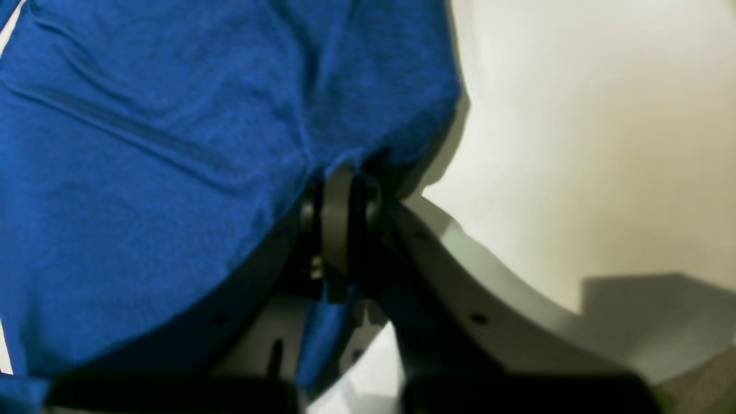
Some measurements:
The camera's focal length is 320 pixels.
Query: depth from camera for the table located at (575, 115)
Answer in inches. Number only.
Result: 4.4
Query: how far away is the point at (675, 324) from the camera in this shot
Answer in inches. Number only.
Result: 3.9
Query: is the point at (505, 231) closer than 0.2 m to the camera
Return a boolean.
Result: True
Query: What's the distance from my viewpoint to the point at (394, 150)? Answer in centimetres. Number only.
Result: 12.3
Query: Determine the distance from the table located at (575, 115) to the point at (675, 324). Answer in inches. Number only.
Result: 3.0
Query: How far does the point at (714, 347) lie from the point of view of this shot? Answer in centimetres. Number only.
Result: 9.4
